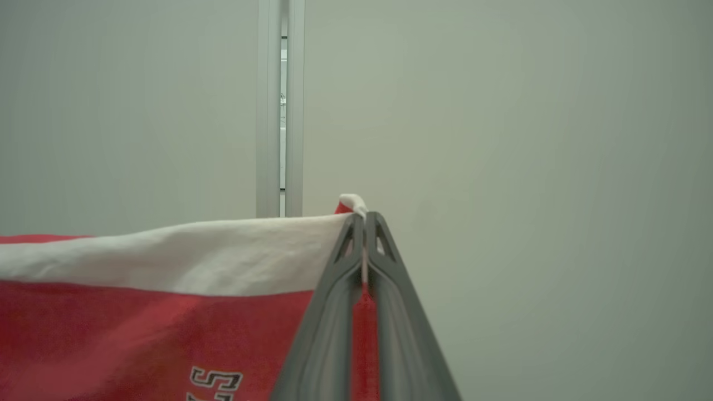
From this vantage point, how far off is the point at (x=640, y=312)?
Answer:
459 mm
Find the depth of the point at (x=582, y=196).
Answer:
470 mm
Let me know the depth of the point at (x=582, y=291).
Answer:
465 mm
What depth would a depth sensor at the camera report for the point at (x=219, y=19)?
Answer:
503 mm
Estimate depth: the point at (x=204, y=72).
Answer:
503 mm
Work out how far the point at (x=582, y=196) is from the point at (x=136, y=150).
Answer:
811 mm
